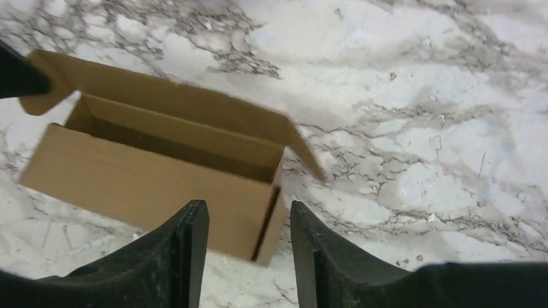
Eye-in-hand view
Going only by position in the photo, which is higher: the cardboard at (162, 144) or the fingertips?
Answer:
In the photo, the cardboard at (162, 144) appears higher than the fingertips.
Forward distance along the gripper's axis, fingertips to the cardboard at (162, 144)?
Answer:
9 cm.
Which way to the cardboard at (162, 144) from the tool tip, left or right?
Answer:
Left, as far as I can tell.
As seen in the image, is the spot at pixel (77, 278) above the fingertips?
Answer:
No.
